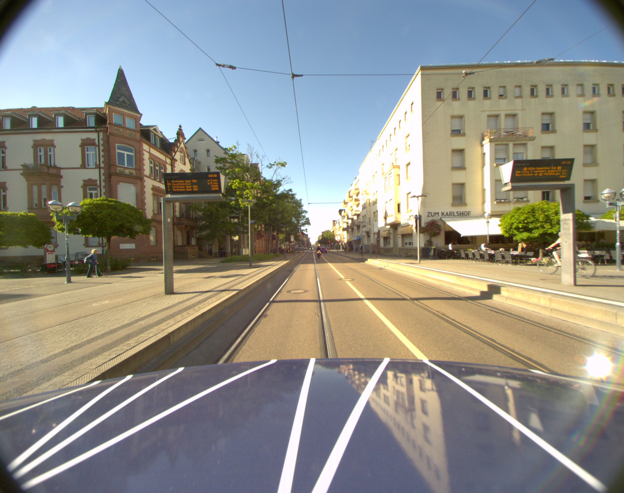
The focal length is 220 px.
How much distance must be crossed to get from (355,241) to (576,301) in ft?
190

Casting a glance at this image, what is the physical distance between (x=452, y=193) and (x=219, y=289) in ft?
74.1

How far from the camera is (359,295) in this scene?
7.23 metres

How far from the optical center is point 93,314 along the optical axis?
17.0 feet

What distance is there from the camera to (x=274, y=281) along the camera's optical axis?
10581mm

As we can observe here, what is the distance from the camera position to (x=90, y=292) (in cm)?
880

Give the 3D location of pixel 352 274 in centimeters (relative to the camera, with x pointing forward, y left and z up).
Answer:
(1278, -230, -147)

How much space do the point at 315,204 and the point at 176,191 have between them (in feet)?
47.3

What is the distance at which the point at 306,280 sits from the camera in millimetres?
10966

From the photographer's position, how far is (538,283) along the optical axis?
741 centimetres

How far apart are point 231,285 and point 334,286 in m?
4.00

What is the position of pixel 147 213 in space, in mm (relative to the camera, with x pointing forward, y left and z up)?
(24377, 18394, 3947)

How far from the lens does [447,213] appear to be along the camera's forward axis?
21.2 metres

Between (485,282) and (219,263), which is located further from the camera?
(219,263)

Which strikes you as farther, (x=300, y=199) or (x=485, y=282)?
(x=300, y=199)

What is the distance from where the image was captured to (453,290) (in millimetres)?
7455

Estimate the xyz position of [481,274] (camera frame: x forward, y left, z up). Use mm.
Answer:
(9685, -7446, -1131)

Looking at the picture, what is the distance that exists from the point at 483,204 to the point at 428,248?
7391 mm

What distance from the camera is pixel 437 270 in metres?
11.1

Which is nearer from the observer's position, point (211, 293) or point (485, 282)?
point (211, 293)

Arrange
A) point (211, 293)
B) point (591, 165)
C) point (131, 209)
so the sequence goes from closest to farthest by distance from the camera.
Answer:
point (211, 293), point (131, 209), point (591, 165)

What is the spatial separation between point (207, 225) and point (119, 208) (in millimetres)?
16552

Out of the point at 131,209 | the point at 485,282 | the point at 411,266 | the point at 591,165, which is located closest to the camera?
the point at 485,282
